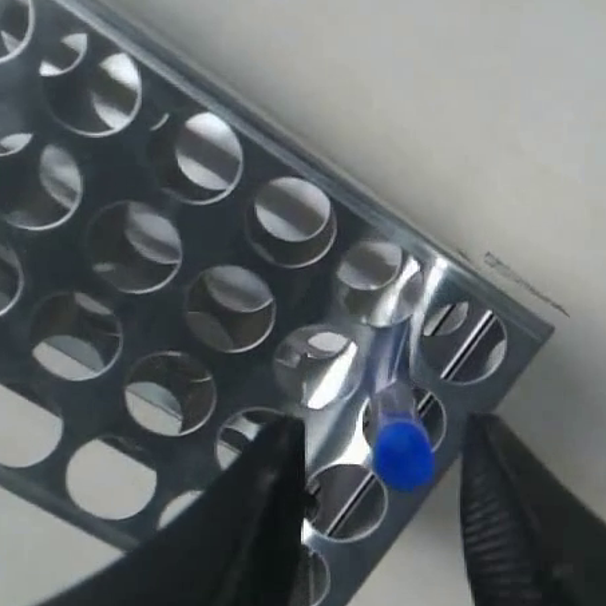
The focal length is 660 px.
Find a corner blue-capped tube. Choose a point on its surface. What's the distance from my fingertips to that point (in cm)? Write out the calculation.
Where the fingertips would meet: at (387, 461), depth ≈ 12.0 cm
Corner blue-capped tube: at (406, 467), depth ≈ 13.5 cm
Forward = object depth - fingertip depth = 13.5 - 12.0 = 1.5 cm
Right of the fingertips ≈ 0.4 cm
Down from the fingertips ≈ 0.5 cm
Total distance = √(forward² + right² + down²) = √(1.5² + 0.4² + 0.5²) = 1.6 cm
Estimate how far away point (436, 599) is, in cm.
27.8
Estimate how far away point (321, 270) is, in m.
0.159
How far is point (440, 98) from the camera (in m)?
0.240
